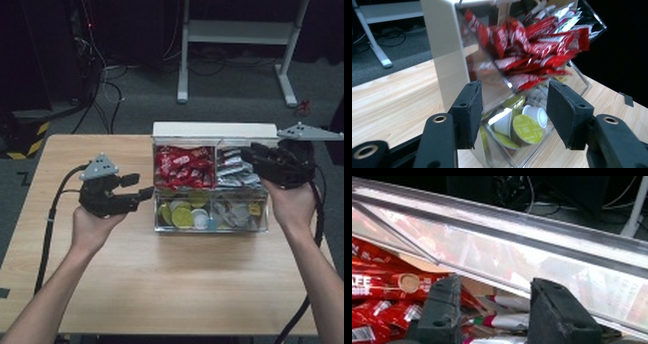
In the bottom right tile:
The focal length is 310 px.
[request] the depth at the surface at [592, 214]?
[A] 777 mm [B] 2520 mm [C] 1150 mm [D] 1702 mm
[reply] D
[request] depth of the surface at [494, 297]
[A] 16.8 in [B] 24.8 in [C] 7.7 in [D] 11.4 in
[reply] C
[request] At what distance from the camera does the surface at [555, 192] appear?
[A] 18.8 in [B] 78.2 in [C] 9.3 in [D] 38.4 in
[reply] B
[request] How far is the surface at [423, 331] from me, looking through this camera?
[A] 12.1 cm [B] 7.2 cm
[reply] B
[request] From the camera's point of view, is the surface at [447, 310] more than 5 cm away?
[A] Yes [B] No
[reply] A
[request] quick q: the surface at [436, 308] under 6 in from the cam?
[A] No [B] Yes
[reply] B
